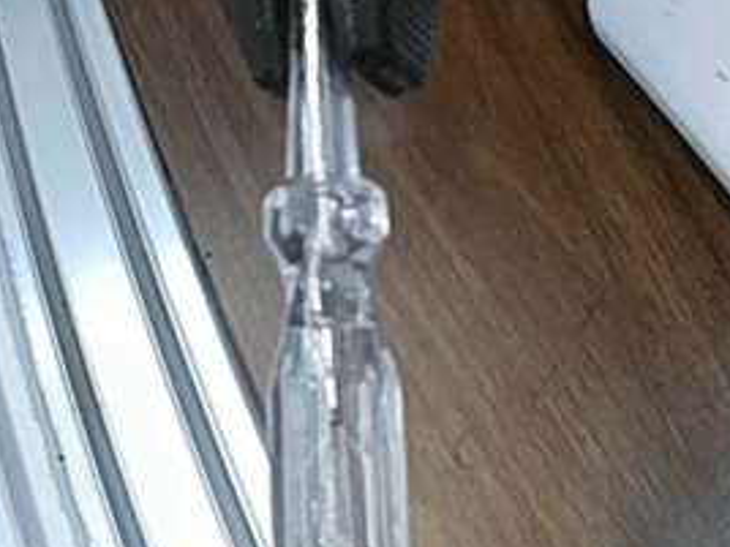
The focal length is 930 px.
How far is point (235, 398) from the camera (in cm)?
22.2
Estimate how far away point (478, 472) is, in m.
0.195
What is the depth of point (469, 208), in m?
0.218
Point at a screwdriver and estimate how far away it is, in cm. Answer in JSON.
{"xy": [341, 504], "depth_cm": 8.6}
